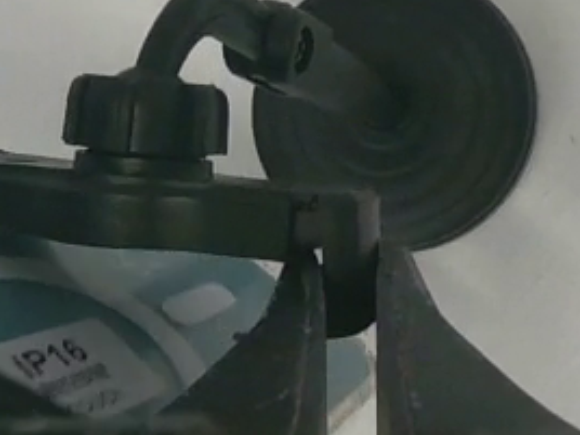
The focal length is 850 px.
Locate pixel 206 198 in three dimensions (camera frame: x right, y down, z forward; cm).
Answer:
(-1.3, -0.3, 13.1)

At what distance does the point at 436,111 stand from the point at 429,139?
0.011 metres

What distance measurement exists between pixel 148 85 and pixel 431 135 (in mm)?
204

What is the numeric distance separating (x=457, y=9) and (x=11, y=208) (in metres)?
0.227

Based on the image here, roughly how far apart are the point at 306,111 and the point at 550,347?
0.438 feet

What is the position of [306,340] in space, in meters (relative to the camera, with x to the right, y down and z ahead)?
(0.002, 0.015, 0.102)

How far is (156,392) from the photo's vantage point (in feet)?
0.393

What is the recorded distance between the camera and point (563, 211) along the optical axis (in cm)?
32.6

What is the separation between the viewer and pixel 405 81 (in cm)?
32.2

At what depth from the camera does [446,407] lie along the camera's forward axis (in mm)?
80

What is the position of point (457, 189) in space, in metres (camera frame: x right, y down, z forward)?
(0.065, -0.011, 0.324)

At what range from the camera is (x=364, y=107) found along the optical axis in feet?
0.974

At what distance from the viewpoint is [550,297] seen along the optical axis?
32.7 centimetres

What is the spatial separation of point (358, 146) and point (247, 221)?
203 mm

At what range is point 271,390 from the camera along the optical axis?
3.45 inches

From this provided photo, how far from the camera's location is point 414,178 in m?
0.326

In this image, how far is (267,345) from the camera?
10.1 centimetres
